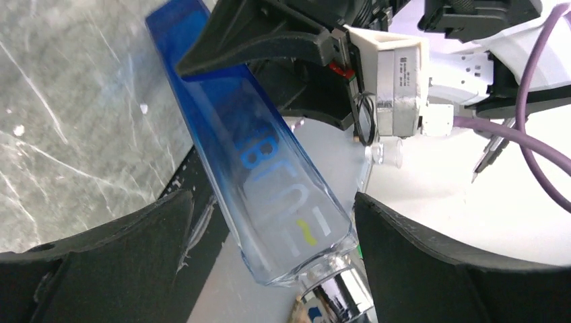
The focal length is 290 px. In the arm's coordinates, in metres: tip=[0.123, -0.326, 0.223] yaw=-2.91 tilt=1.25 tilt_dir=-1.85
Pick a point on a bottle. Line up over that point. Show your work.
Bottle: at (290, 225)
Spot straight below the gripper: (231, 196)
Offset right in the picture ≈ 0.009 m
Offset up in the picture ≈ -0.014 m
Picture right, in the arm's axes = (cos(yaw), sin(yaw)) = (cos(-2.91), sin(-2.91)) = (-0.973, -0.230)
Picture up, in the arm's axes = (-sin(yaw), cos(yaw)) = (0.230, -0.973)
Move = offset right * picture right + offset up * picture up = 0.009 * (-0.973, -0.230) + (-0.014) * (0.230, -0.973) = (-0.012, 0.012) m
New position = tip + move = (0.123, -0.326) + (-0.012, 0.012) = (0.111, -0.314) m
Length of the move = sqrt((-0.012)^2 + 0.012^2) = 0.017 m
Lined up before moving (within 0.02 m)? 0.017 < 0.02, so yes
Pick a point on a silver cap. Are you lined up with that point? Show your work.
Silver cap: at (338, 301)
Spot straight below the gripper: (231, 196)
Offset right in the picture ≈ 0.015 m
Offset up in the picture ≈ -0.050 m
Picture right, in the arm's axes = (cos(yaw), sin(yaw)) = (cos(-2.91), sin(-2.91)) = (-0.973, -0.230)
Picture up, in the arm's axes = (-sin(yaw), cos(yaw)) = (0.230, -0.973)
Move = offset right * picture right + offset up * picture up = 0.015 * (-0.973, -0.230) + (-0.050) * (0.230, -0.973) = (-0.026, 0.045) m
New position = tip + move = (0.123, -0.326) + (-0.026, 0.045) = (0.097, -0.281) m
Length of the move = sqrt((-0.026)^2 + 0.045^2) = 0.052 m
Lined up (within 0.02 m)? 0.052 >= 0.02, so no
